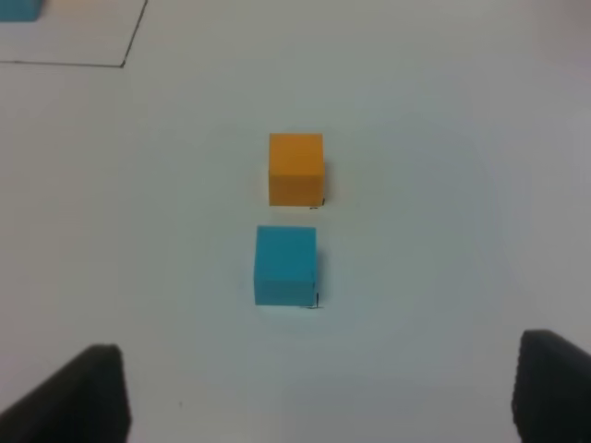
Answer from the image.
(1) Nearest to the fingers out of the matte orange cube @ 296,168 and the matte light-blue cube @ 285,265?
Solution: matte light-blue cube
